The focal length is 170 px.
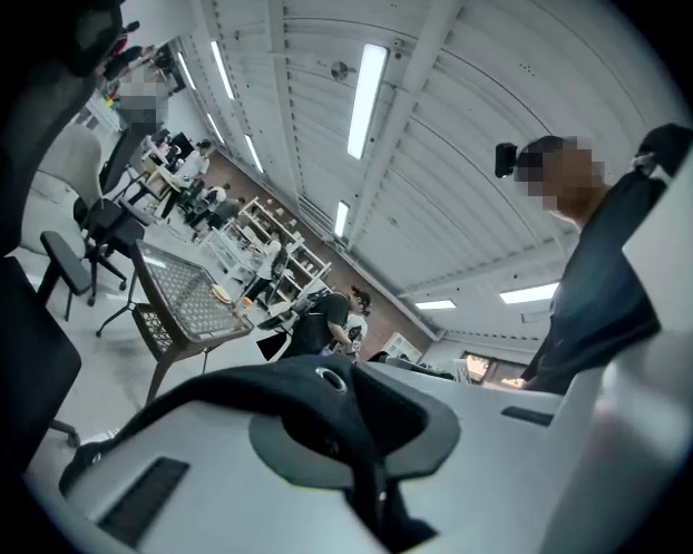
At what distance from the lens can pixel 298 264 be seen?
417.2cm

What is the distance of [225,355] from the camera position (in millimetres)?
1457

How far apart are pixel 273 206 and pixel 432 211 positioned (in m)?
4.196

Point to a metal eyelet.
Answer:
(330, 380)

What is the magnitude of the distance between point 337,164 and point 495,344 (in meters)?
4.883

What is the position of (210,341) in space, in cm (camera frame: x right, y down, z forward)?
(-56.7, 26.6, 56.3)

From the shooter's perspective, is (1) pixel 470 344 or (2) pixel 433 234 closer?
(2) pixel 433 234

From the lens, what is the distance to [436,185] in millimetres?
1750

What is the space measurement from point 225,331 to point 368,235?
3.630 meters

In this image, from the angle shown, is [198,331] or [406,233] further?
[406,233]

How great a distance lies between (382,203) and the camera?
2.718m

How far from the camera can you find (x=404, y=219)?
2.624 m

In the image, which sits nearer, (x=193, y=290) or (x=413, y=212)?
(x=193, y=290)

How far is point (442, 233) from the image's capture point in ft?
7.391

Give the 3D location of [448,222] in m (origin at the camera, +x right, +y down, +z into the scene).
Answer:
(1.383, -0.749, 2.027)

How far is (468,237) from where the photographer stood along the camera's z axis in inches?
76.67

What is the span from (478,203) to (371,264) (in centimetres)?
346.4

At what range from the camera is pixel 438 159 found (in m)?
1.476
